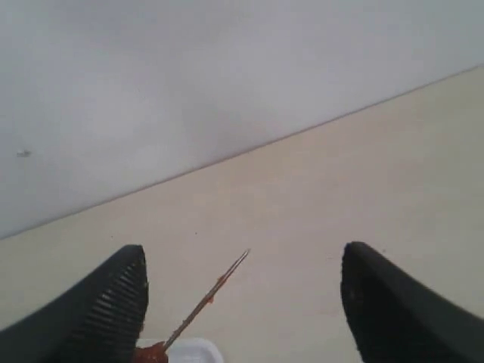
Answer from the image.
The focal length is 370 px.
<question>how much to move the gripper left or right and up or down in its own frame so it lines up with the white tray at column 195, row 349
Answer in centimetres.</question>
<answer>4.0 cm to the left / 19.7 cm down</answer>
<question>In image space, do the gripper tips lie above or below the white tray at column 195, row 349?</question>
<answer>above</answer>
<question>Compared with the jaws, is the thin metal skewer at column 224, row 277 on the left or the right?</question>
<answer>left</answer>
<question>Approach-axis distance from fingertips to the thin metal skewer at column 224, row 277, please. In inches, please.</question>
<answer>around 8.2 in</answer>
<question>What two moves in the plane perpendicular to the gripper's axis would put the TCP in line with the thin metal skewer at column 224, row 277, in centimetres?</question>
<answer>1.6 cm to the left / 16.0 cm down</answer>
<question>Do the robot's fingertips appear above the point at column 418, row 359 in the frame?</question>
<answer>yes</answer>
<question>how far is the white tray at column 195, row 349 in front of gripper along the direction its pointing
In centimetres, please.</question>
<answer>around 15.8 cm</answer>
